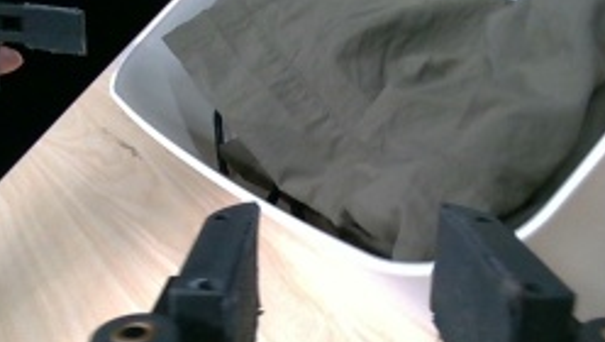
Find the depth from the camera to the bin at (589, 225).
Looks like 13.7 cm.
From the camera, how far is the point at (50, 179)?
Depth: 50.0 cm.
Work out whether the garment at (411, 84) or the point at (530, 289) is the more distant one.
Probably the garment at (411, 84).
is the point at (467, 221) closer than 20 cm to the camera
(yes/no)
yes
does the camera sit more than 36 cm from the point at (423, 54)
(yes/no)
no
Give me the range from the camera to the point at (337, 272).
26.2 cm.
